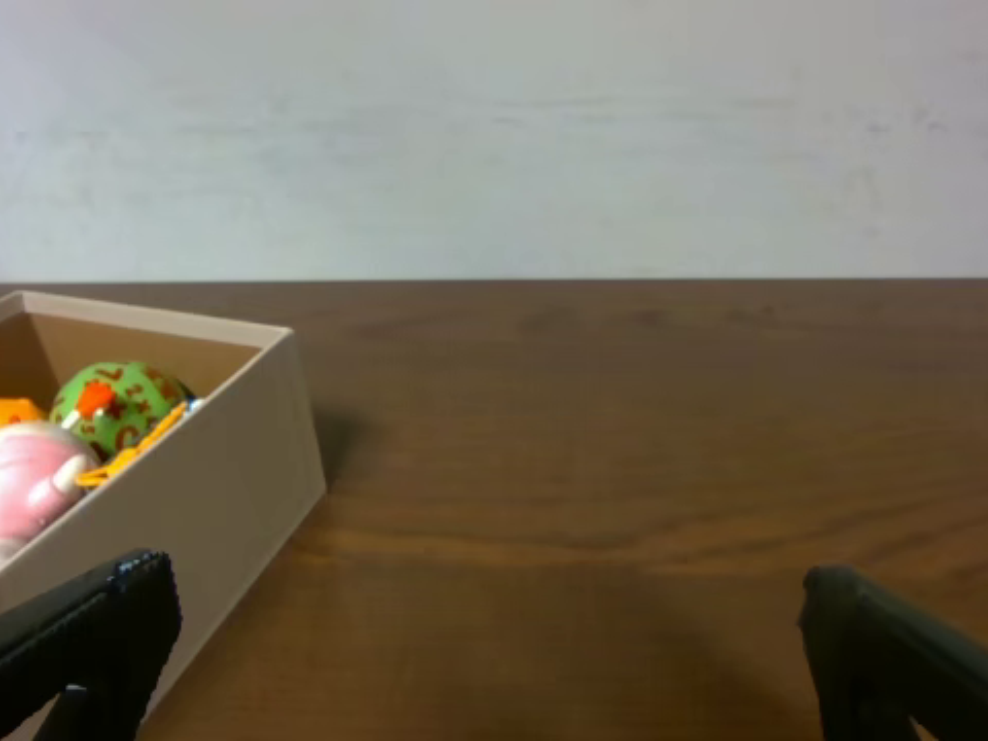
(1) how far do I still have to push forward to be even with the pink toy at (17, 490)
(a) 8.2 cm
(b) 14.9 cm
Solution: b
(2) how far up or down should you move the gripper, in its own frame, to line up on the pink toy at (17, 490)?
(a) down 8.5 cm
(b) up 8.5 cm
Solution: a
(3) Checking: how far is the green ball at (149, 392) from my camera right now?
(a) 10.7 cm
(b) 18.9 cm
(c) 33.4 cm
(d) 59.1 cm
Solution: c
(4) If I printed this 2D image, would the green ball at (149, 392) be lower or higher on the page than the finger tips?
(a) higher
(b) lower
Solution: a
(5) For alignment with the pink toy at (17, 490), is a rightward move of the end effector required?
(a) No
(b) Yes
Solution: a
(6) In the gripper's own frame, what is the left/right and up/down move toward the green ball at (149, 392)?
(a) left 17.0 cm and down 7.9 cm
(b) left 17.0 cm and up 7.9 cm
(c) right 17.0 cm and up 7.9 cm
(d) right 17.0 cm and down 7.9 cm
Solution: a
